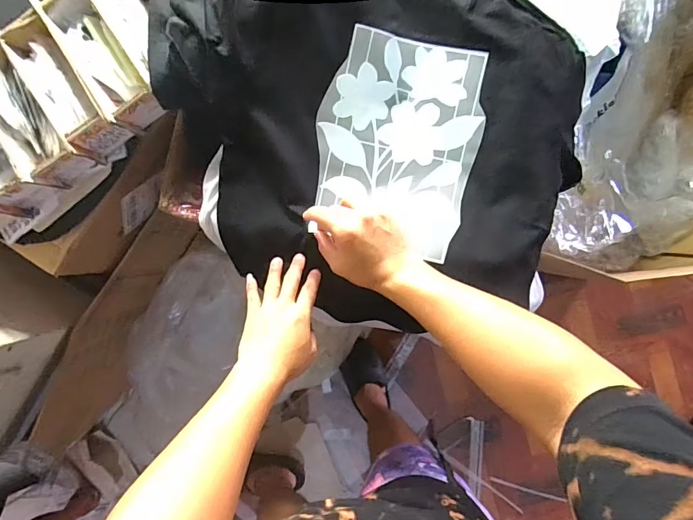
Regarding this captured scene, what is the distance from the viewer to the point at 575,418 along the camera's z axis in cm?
28.1

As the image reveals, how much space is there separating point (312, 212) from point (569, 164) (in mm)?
372

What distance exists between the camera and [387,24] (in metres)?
0.527

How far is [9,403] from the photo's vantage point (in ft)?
2.258

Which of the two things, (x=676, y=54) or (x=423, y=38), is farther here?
(x=676, y=54)

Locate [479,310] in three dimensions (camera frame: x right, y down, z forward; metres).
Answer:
(0.119, 0.045, 0.369)

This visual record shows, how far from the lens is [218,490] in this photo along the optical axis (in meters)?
0.322

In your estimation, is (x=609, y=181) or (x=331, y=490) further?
(x=331, y=490)

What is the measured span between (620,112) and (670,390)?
0.901 metres

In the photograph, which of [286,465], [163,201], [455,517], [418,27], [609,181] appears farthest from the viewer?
[286,465]

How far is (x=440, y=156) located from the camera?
0.548 m

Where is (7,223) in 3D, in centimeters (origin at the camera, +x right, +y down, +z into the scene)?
(-48.1, -5.2, 58.6)

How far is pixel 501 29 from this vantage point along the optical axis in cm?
51.8

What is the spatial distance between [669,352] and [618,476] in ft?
4.250

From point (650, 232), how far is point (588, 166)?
210mm

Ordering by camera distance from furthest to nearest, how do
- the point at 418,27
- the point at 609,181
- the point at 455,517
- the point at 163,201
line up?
the point at 609,181
the point at 163,201
the point at 418,27
the point at 455,517

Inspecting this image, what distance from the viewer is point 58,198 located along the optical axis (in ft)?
1.914

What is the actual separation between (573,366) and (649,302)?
3.866 ft

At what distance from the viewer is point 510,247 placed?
53.3 cm

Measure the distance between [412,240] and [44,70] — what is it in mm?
519

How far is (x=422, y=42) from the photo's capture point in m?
0.535

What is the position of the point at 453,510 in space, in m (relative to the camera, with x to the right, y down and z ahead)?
(0.126, 0.295, 0.486)

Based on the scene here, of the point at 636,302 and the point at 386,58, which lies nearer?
the point at 386,58
